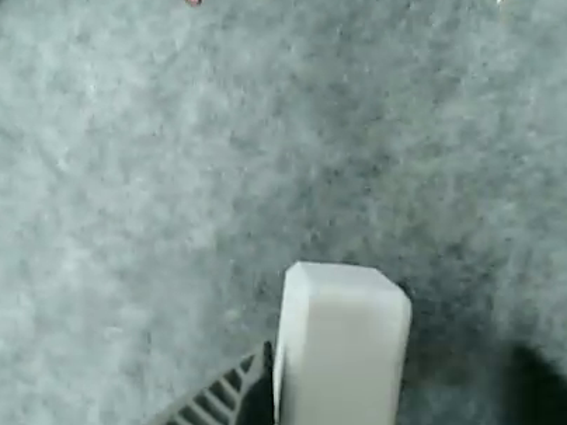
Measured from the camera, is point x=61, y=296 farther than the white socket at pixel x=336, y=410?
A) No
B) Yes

B)

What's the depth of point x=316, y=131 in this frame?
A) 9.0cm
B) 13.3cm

B)

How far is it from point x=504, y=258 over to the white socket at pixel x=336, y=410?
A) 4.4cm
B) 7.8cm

A)

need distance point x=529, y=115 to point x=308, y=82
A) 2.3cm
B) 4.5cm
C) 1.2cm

B)

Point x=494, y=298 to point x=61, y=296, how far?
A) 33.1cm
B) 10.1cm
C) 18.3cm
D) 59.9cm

B)

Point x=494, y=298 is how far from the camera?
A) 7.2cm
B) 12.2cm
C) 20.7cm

B)

